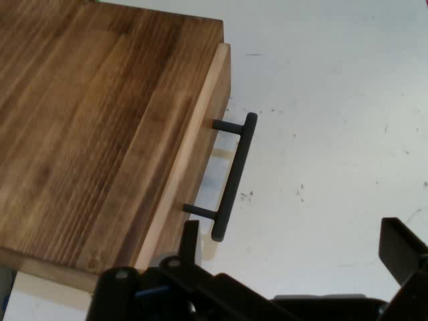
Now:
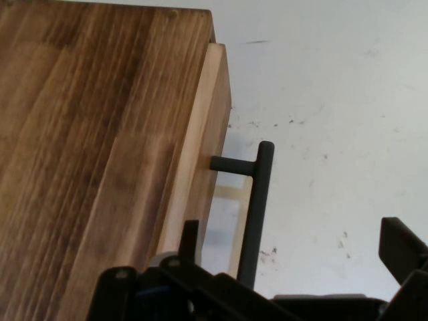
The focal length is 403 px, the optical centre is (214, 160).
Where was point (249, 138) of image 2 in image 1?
[240, 118]
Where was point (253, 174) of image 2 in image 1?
[241, 133]
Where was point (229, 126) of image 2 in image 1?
[227, 109]
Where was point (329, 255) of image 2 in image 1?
[289, 198]
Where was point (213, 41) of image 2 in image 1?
[222, 42]
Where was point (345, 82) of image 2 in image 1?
[313, 87]
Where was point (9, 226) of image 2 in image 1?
[81, 136]
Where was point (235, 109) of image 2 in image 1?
[232, 99]
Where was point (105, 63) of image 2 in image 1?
[150, 47]
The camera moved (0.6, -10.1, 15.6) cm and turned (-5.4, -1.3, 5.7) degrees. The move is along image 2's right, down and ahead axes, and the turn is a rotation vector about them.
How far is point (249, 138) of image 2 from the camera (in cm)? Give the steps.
In image 1: (240, 118)
Lens distortion: small
With the camera's turn undone = (240, 118) rotated by (5.4, 1.3, -5.7) degrees = (243, 76)
Disparity in y = 76 - 138 = -62 px
Pixels from centre = 76 - 160 = -84 px
Depth = (focal length * move down - pixels from centre * move ahead) / disparity = (403 * (-10.1) - (-84) * 15.6) / (-62) = (-4070.3 - (-1310.4)) / (-62) = -2759.9 / (-62) = 44.5 cm
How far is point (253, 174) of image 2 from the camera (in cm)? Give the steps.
In image 1: (241, 133)
Lens distortion: small
With the camera's turn undone = (241, 133) rotated by (5.4, 1.3, -5.7) degrees = (246, 91)
Disparity in y = 91 - 174 = -83 px
Pixels from centre = 91 - 160 = -69 px
Depth = (focal length * move down - pixels from centre * move ahead) / disparity = (403 * (-10.1) - (-69) * 15.6) / (-83) = (-4070.3 - (-1076.4)) / (-83) = -2993.9 / (-83) = 36.1 cm
